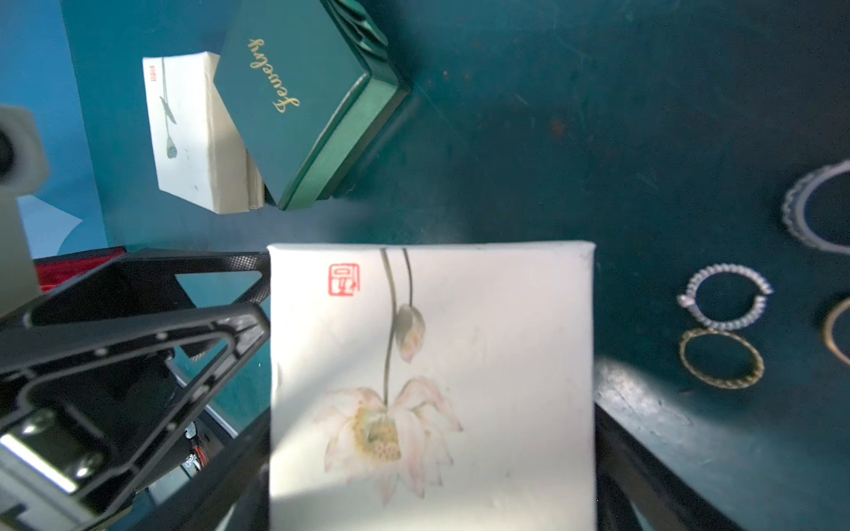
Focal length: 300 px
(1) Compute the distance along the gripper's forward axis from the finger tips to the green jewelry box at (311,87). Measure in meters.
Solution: around 0.083m
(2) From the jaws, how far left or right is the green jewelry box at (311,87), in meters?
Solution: left: 0.054m
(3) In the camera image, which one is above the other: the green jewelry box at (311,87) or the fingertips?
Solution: the green jewelry box at (311,87)
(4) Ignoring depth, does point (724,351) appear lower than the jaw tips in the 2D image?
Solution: no
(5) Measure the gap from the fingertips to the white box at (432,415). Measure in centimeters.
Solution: around 2.9cm
